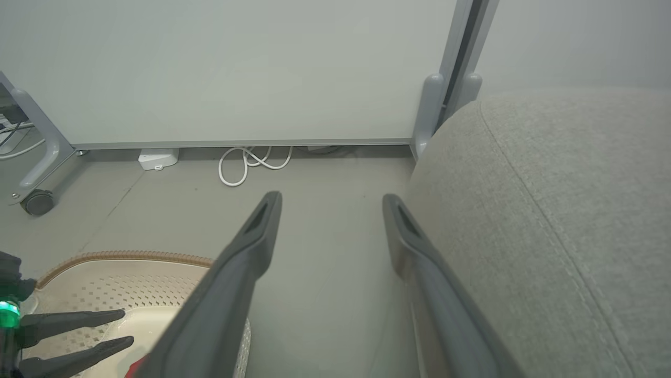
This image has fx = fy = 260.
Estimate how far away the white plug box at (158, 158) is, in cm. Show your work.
True span: about 10.1 cm
Edge pixels: (138, 160), (177, 158)
Span in pixels = sqrt((177 - 138)^2 + (160 - 158)^2) = 39 px
Distance from the camera = focal length * true span / span in pixels = 260 * 10.1 / 39 = 67.3 cm
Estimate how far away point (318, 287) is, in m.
0.47
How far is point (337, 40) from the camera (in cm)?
48.0
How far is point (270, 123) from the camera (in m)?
0.61
